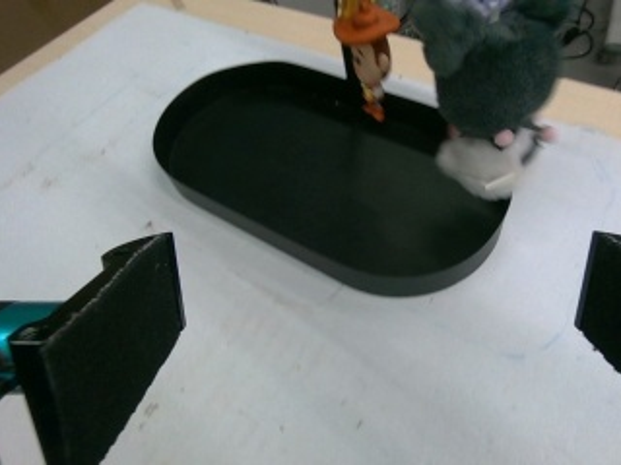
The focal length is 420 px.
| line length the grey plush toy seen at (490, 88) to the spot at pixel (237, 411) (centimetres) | 23.3 |
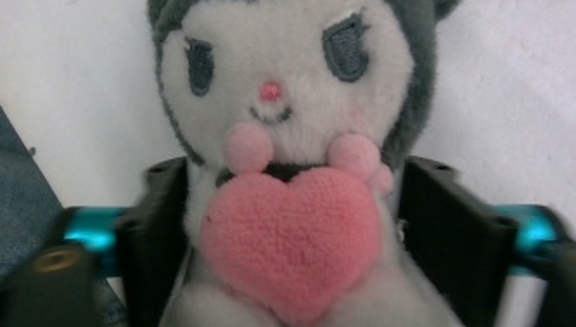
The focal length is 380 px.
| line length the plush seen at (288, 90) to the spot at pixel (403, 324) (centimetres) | 4.5 |
